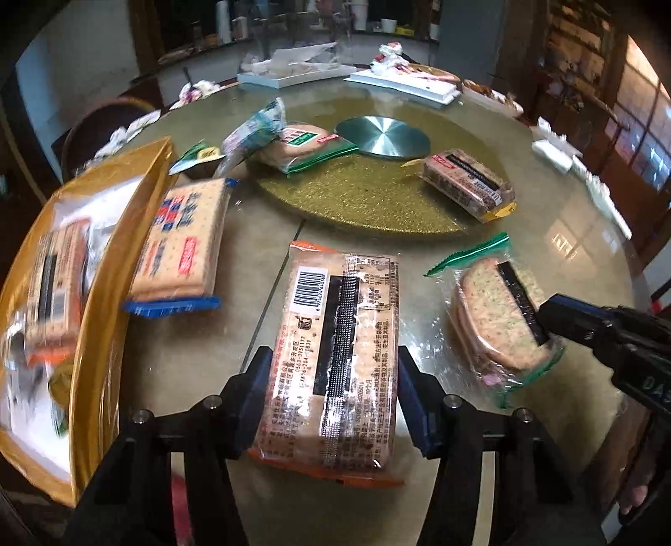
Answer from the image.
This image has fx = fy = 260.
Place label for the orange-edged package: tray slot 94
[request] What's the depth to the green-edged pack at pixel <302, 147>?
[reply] 21.3 cm
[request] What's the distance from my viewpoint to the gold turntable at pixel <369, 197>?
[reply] 21.4 cm
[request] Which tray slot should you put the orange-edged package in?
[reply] tray slot 94
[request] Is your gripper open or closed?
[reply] Your gripper is open, with its jaws apart on either side of a package.
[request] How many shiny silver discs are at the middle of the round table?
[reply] There is one shiny silver disc.
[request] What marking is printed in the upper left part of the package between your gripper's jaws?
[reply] a black-and-white barcode
